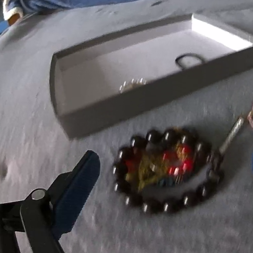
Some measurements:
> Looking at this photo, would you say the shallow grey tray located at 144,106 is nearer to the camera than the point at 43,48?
Yes.
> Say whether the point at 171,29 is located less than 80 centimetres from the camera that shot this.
Yes.
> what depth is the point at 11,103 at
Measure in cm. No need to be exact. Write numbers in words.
Thirty centimetres.
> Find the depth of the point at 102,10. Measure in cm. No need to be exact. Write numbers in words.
Sixty-seven centimetres.
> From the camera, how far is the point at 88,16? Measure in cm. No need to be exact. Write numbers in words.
Sixty-five centimetres.
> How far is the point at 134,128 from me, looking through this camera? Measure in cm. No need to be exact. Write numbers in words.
Twenty-one centimetres.
